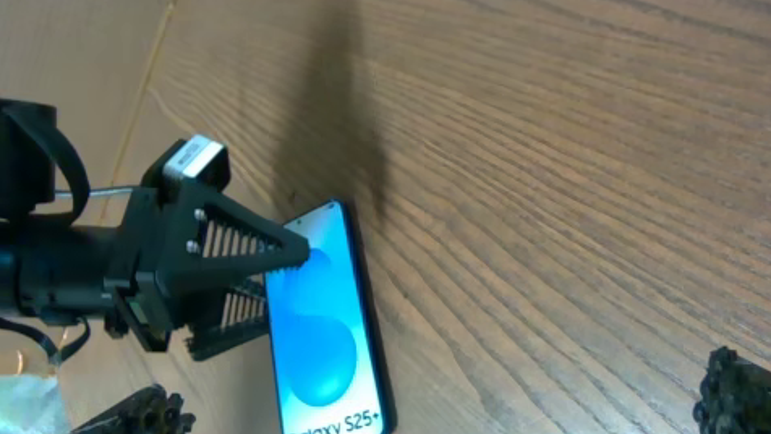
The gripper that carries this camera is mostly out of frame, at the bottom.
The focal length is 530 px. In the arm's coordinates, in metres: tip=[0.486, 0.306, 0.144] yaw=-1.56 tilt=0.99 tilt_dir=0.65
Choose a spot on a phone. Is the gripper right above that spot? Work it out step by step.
Phone: at (332, 405)
Going straight down, the gripper lands at: (682, 404)
Gap right in the picture ~ -0.190 m
Gap up in the picture ~ -0.004 m
Picture right, in the arm's axes = (cos(yaw), sin(yaw)) = (cos(-1.56), sin(-1.56)) = (0.011, -1.000)
Picture up, in the arm's axes = (-sin(yaw), cos(yaw)) = (1.000, 0.011)
Move = gap right * picture right + gap up * picture up = -0.190 * (0.011, -1.000) + (-0.004) * (1.000, 0.011) = (-0.006, 0.190) m
New position = tip + move = (0.486, 0.306) + (-0.006, 0.190) = (0.480, 0.496) m
Distance to move = sqrt((-0.006)**2 + 0.190**2) = 0.190 m
Lined up (within 0.02 m)? 0.190 >= 0.02, so no
